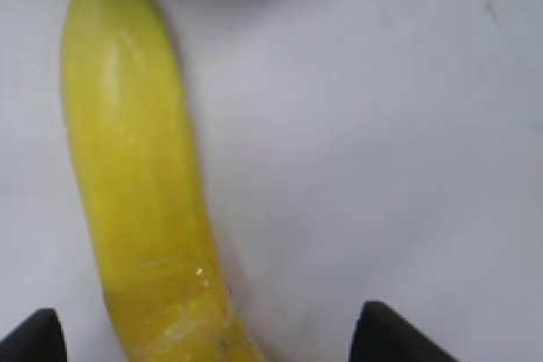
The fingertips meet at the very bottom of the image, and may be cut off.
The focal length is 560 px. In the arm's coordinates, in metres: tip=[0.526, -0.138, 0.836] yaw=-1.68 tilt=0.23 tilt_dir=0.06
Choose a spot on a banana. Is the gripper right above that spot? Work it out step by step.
Banana: pixel (170, 293)
Going straight down, the gripper lands at: (212, 330)
Gap right in the image ≈ -0.010 m
Gap up in the image ≈ 0.010 m
Image right, in the arm's axes = (cos(yaw), sin(yaw)) = (cos(-1.68), sin(-1.68)) = (-0.109, -0.994)
Image up, in the arm's axes = (-sin(yaw), cos(yaw)) = (0.994, -0.109)
Move = gap right · image right + gap up · image up = -0.010 · (-0.109, -0.994) + 0.010 · (0.994, -0.109) = (0.011, 0.009) m
New position = tip + move = (0.526, -0.138) + (0.011, 0.009) = (0.537, -0.129) m
Length of the move = √(0.011² + 0.009²) = 0.014 m
Lined up (within 0.02 m)? 0.014 < 0.02, so yes
